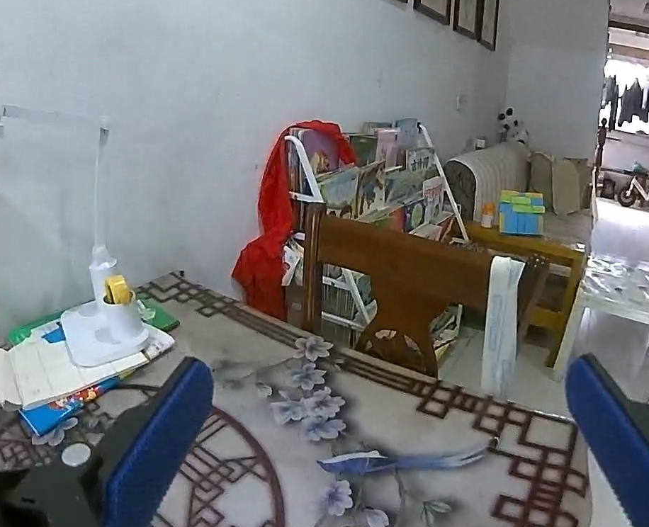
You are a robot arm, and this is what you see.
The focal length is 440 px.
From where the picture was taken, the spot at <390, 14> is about 151 cm away.
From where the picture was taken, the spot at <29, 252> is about 70 cm away.
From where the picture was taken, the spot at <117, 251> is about 88 cm away.
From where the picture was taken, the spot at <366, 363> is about 70 cm away.
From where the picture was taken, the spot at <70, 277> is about 79 cm away.
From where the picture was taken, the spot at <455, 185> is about 197 cm away.
